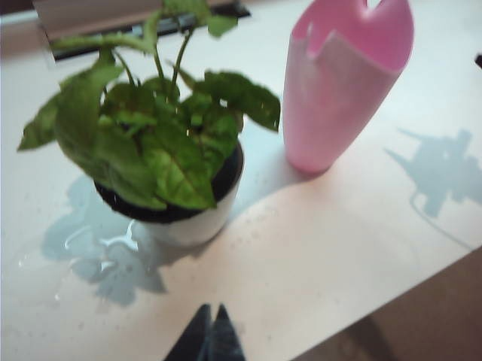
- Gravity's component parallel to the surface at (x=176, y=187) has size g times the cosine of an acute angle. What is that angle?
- 62 degrees
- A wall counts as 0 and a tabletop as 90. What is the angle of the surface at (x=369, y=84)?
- 6 degrees
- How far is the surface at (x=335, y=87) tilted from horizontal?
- 85 degrees
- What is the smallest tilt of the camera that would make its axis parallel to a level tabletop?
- 56 degrees
